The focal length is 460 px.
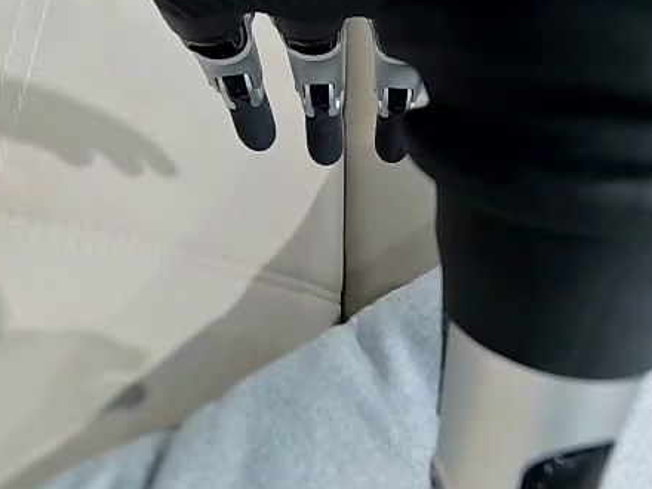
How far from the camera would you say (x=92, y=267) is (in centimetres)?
24.5

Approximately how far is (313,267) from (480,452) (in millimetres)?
330

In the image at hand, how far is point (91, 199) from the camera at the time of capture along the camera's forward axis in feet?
0.82

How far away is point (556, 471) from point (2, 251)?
0.23 m

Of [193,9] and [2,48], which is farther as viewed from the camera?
[2,48]

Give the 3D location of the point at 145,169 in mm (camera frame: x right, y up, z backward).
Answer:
(-104, 43, -277)

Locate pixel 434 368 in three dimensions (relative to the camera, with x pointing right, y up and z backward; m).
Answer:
(0.045, -0.051, -0.188)

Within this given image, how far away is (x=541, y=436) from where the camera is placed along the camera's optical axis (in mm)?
64

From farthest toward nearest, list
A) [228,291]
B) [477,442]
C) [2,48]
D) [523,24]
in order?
[228,291], [2,48], [477,442], [523,24]

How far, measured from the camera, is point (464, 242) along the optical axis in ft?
0.20

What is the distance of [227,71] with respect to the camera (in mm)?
155

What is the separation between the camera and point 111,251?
255 millimetres

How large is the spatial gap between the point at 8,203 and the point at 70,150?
0.136 ft

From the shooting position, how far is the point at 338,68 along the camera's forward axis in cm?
16.8

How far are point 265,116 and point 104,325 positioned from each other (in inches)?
5.57

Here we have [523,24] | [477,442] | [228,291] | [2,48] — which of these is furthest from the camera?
[228,291]

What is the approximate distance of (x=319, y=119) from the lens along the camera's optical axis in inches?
7.39

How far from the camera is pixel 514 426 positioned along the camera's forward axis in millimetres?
64

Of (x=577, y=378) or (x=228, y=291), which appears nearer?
(x=577, y=378)

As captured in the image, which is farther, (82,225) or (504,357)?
(82,225)

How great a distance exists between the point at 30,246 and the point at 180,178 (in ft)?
0.31

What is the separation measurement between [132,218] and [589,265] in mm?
256

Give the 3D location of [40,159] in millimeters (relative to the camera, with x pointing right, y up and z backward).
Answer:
(-135, 40, -230)
